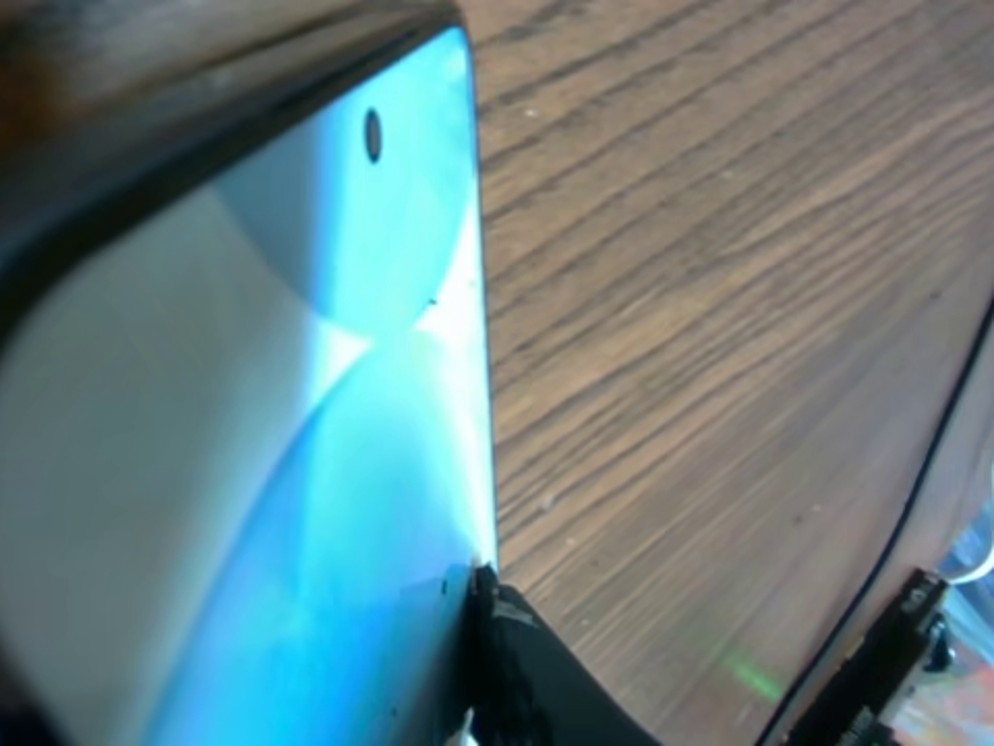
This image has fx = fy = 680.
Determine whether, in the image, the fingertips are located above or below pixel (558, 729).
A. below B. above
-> B
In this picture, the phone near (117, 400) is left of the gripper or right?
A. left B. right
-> A
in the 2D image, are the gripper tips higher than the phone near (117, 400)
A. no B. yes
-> A
